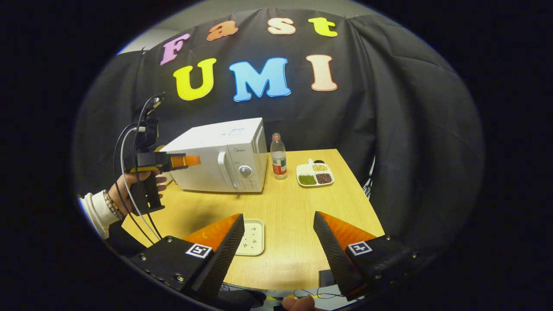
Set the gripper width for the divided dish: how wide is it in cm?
~16.3 centimetres
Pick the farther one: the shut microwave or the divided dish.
the divided dish
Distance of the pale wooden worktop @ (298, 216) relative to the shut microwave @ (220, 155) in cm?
~34.0 centimetres
